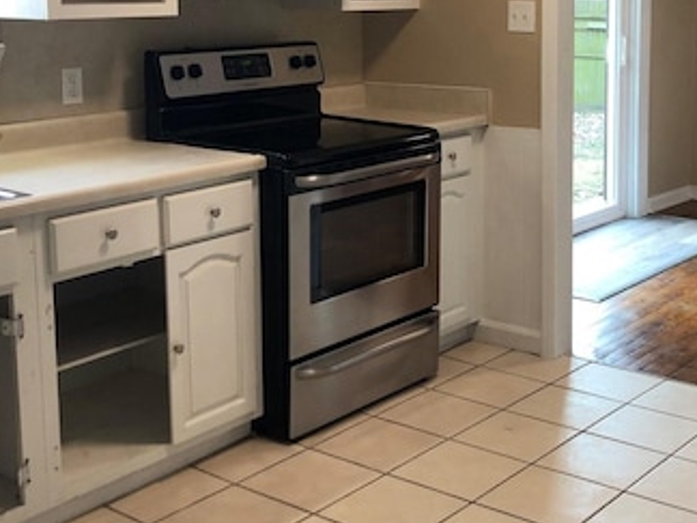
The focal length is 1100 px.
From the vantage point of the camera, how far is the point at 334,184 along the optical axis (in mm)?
3409

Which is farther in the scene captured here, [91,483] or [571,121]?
[571,121]

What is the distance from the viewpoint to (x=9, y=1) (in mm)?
3153

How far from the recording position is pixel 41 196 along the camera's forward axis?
2729mm

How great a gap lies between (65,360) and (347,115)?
5.55 ft

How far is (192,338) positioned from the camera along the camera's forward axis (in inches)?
126

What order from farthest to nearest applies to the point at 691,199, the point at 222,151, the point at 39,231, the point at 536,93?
the point at 691,199 → the point at 536,93 → the point at 222,151 → the point at 39,231

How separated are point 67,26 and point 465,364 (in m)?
1.87

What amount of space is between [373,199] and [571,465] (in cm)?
104

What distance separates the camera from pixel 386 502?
3.11m

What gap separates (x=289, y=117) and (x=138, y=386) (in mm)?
1081

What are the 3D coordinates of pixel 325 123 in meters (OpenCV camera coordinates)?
(-0.08, -0.50, 3.96)

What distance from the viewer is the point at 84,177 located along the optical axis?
2961 millimetres

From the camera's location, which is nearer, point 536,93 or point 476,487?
point 476,487

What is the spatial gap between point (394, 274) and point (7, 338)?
136 centimetres

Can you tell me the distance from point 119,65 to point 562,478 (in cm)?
188

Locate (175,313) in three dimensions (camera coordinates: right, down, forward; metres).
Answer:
(-0.48, 0.14, 3.14)

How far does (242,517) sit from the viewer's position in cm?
305

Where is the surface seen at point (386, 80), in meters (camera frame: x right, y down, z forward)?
(0.15, -0.74, 4.45)

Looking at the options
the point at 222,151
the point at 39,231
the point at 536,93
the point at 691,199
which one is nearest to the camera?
the point at 39,231

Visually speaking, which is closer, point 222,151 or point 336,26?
point 222,151

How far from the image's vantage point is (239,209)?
327cm

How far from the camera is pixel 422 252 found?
385 centimetres
